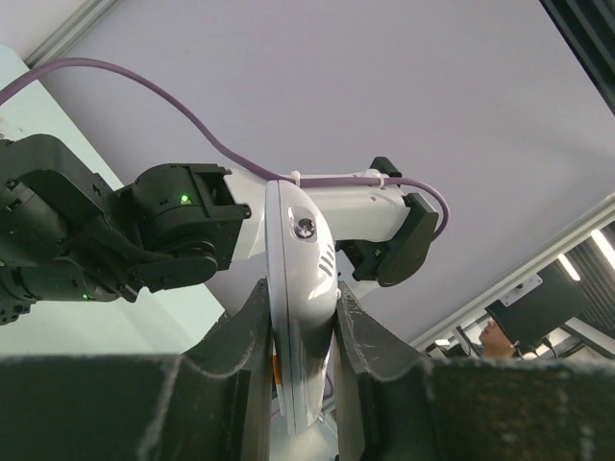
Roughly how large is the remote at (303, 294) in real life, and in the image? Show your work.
True size ≈ 8.6 cm
Edge pixels: (295, 186), (313, 422)
Size in the image = √((313 − 295)² + (422 − 186)²) = 237 px
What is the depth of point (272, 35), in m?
0.795
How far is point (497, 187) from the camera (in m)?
0.808
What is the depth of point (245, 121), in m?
0.829
